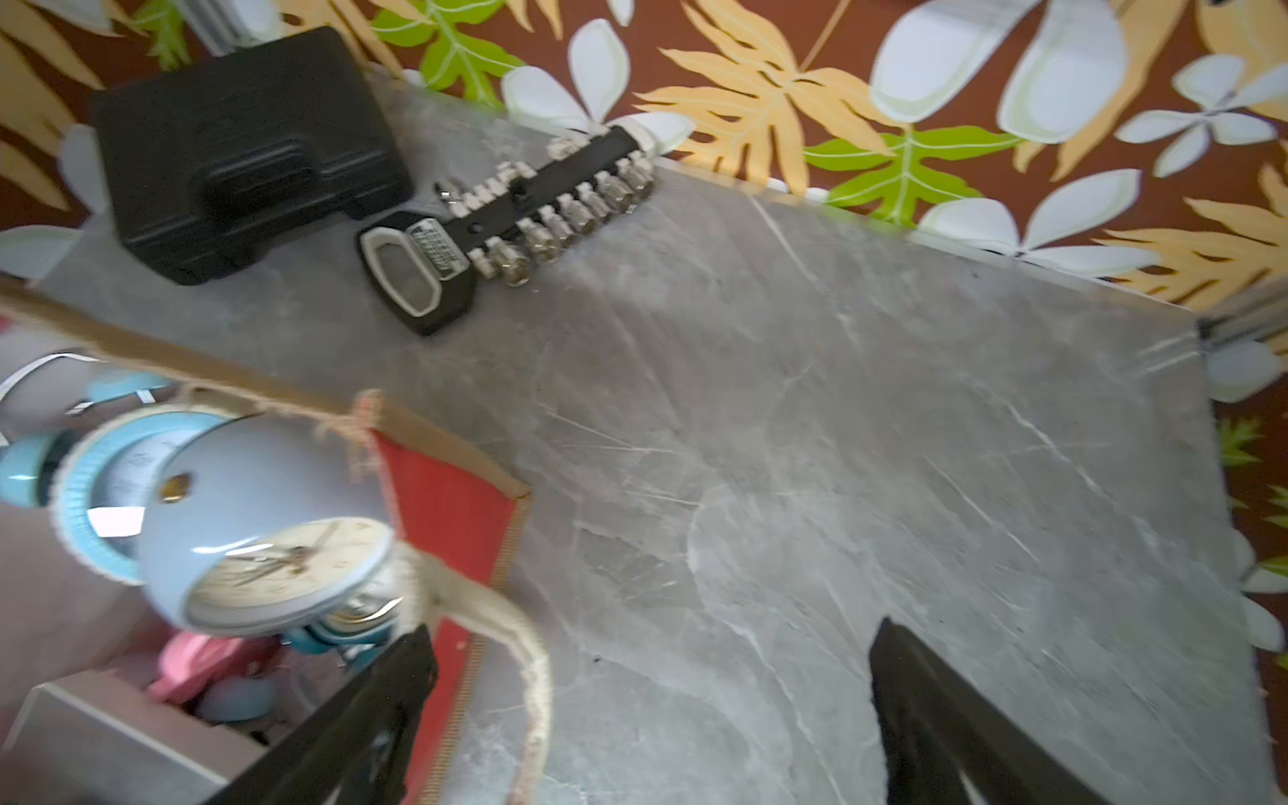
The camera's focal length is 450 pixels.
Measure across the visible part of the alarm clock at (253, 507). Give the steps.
Actual span: about 8.9 cm
Opposite edges: (227, 422), (291, 627)
Span in pixels = sqrt((291 - 227)^2 + (627 - 422)^2) = 215 px
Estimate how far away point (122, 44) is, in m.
0.480
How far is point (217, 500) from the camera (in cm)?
15.6
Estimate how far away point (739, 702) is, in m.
0.339
